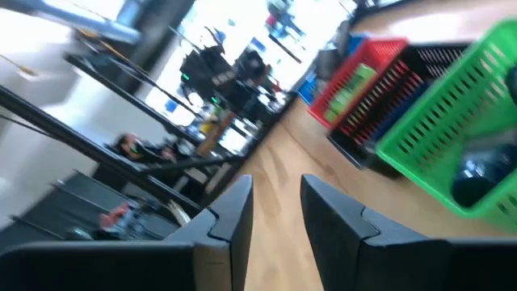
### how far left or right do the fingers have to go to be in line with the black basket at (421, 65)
Right: 194 mm.

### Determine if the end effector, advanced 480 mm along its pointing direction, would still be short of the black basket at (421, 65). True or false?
False.

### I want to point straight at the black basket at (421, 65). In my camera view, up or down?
Up.

